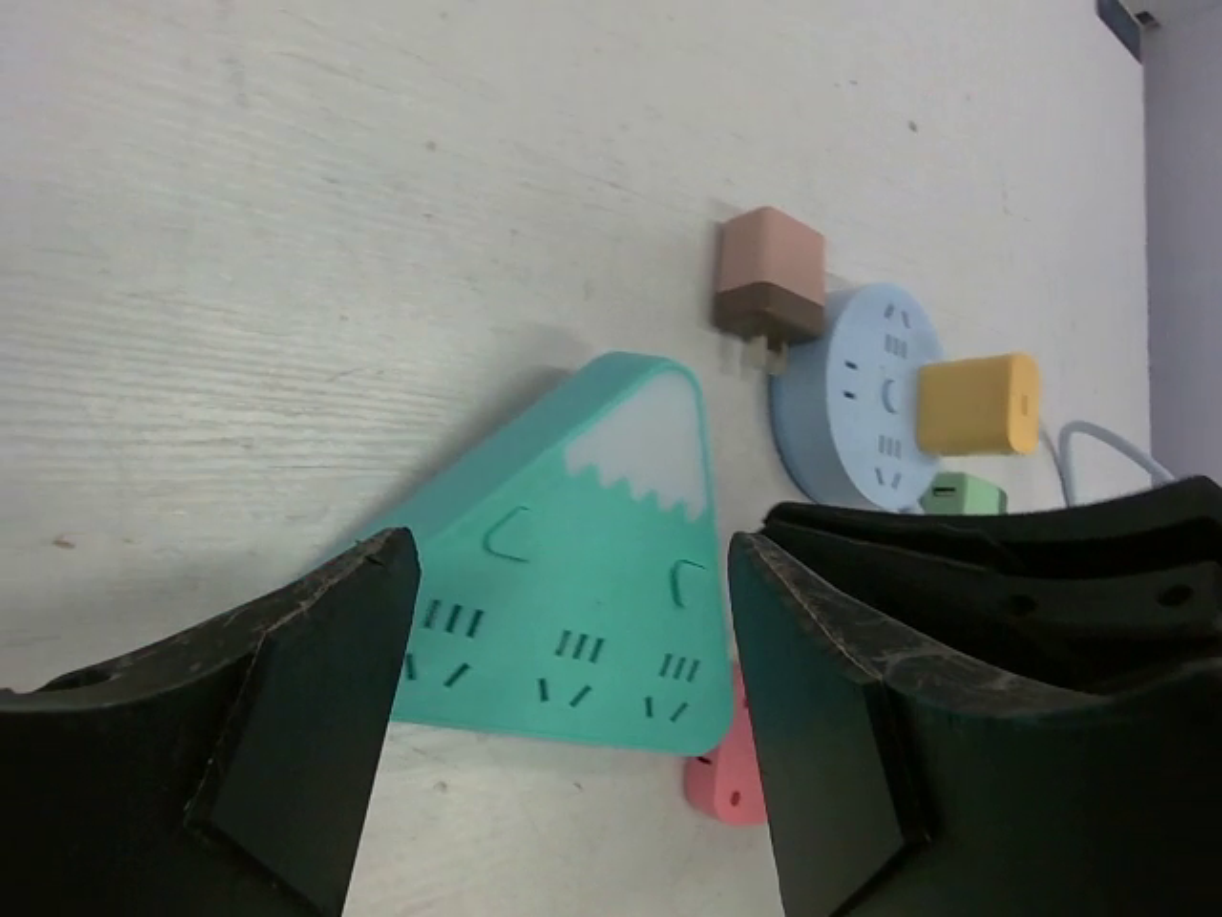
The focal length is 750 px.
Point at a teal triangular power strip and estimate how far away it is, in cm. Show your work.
Position in the image: (569, 606)
Edges: (538, 404), (565, 741)
Apparent size = √((565 - 538)² + (741 - 404)²) = 338 px
Real size ≈ 9.8 cm
Distance from the camera = focal length · real size / apparent size = 750 · 9.8 / 338 = 21.7 cm
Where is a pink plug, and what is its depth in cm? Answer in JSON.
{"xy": [722, 788], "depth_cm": 27.8}
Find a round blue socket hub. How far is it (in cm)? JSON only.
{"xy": [842, 405], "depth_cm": 30.7}
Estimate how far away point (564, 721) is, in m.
0.215
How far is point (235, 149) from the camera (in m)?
0.193
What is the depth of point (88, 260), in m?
0.173
